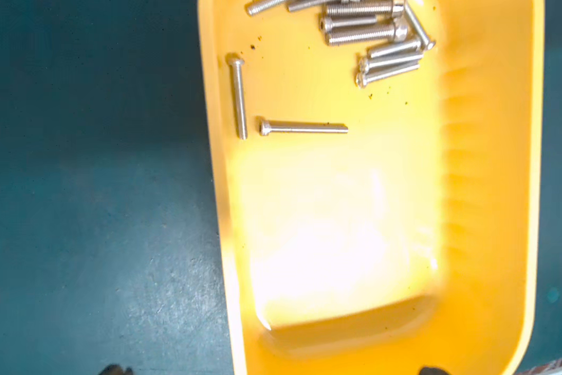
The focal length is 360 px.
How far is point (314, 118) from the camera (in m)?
0.217
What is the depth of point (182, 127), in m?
0.205
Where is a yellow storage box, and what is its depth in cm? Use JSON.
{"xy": [380, 225], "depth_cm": 23.4}
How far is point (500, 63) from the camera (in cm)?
18.9
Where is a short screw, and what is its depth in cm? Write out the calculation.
Position in the image: (384, 31)
Endpoints: (329, 45), (408, 27)
Size in the image = sqrt((408 - 329)**2 + (45 - 27)**2) = 81 px
Actual size ~ 4.9 cm
Distance = focal length * actual size / size in the image = 360 * 4.9 / 81 = 21.8 cm
